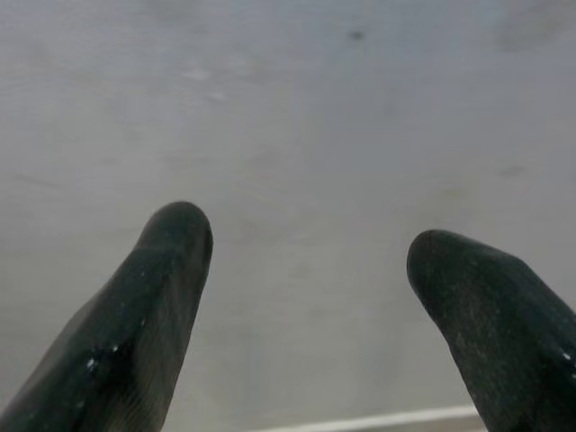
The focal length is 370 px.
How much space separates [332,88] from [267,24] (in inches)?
3.43

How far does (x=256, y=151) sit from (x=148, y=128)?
0.368 feet

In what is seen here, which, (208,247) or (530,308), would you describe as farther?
(208,247)

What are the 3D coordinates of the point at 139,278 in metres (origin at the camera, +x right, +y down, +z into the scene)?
(-0.027, 0.012, 0.066)

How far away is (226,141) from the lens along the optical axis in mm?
390

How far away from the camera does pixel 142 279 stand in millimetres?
66

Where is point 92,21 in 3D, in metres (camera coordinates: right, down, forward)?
(-0.174, -0.168, 0.321)

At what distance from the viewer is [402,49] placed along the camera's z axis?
359 mm

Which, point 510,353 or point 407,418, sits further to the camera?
point 407,418

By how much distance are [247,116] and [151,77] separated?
98 mm

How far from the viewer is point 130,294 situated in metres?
0.062

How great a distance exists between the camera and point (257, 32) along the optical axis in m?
0.339

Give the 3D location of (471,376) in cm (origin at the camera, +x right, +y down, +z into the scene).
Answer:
(3.8, 3.5, 7.7)

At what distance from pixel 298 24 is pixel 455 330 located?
328mm

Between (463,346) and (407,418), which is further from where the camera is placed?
(407,418)

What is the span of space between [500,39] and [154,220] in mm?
408

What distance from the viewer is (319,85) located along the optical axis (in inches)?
14.57

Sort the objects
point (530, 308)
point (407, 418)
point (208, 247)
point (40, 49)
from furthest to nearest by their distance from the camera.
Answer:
point (407, 418) → point (40, 49) → point (208, 247) → point (530, 308)

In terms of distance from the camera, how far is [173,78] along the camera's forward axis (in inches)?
13.86

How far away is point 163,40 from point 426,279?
0.332 m

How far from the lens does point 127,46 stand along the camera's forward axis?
334 millimetres

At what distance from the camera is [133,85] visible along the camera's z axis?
0.352 meters

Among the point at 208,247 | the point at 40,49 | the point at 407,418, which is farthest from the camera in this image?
the point at 407,418
